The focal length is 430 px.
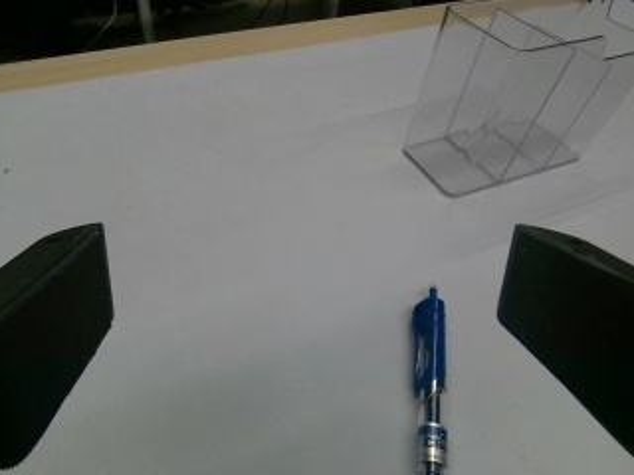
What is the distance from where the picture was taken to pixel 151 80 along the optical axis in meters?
0.354

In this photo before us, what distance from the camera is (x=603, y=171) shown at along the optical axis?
0.336 meters

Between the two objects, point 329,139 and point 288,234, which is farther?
point 329,139

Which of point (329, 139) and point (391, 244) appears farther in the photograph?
point (329, 139)

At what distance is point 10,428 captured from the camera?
5.9 centimetres

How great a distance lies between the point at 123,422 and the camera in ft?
0.566

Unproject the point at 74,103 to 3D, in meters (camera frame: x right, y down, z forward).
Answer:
(-0.192, -0.106, 0.321)

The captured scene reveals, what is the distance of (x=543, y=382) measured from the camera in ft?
0.697

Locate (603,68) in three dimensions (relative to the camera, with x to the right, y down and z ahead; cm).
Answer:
(16.3, -9.7, 26.0)

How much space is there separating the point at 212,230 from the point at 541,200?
220 mm

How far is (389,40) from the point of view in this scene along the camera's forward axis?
1.487 feet

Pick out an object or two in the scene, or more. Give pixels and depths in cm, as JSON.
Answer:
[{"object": "blue pen", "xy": [430, 386], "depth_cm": 19.4}]

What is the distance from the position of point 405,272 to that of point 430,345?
5.1 centimetres

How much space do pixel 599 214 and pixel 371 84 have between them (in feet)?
0.668

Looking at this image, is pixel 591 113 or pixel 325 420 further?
pixel 591 113

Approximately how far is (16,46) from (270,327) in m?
1.708

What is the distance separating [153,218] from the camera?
250mm

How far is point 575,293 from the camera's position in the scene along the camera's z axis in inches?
3.36
